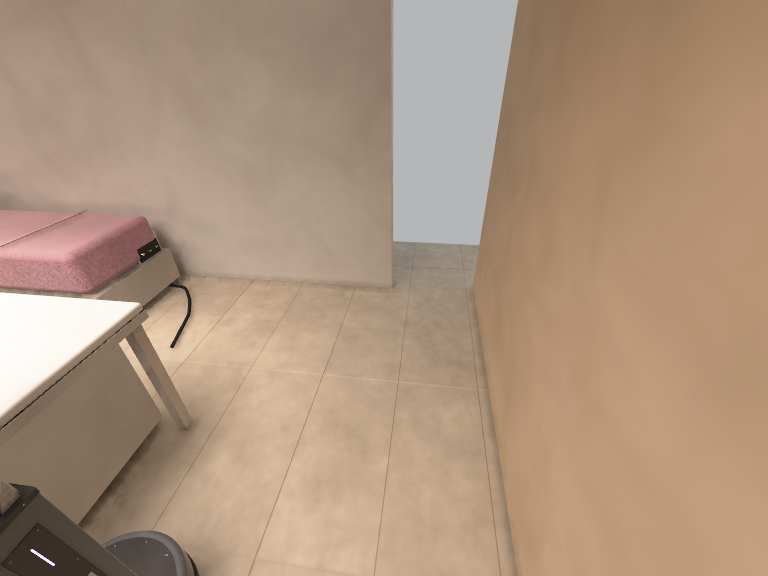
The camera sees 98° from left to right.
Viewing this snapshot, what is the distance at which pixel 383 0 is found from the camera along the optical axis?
176.4 centimetres

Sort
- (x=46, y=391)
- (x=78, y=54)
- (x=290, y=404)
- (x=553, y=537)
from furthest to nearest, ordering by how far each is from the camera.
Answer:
(x=78, y=54)
(x=290, y=404)
(x=46, y=391)
(x=553, y=537)

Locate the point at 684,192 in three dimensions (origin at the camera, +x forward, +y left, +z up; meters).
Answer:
(0.527, -0.472, 0.150)

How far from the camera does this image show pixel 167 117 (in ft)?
7.365

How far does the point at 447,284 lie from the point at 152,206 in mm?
2433

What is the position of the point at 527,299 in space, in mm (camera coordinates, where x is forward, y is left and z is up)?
(1288, -551, -44)

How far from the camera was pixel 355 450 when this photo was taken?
1602 millimetres

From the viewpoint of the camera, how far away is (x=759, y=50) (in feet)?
1.372

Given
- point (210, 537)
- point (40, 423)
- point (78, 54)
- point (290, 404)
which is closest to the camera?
point (40, 423)

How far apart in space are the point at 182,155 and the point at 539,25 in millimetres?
2298

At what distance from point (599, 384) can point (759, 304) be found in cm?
39.2

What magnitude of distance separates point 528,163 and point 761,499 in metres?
1.270

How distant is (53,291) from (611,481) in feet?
10.010

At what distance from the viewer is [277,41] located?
6.320 ft

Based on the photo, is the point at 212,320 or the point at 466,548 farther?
the point at 212,320

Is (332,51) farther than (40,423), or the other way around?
(332,51)

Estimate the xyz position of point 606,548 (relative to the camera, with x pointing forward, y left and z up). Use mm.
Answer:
(675, -447, -524)

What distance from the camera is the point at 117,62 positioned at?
210.0cm

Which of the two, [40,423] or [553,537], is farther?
[40,423]

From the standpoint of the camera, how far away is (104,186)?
259.7 cm

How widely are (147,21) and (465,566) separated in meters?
3.157

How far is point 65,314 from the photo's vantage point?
1276mm

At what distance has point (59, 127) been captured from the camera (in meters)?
2.383
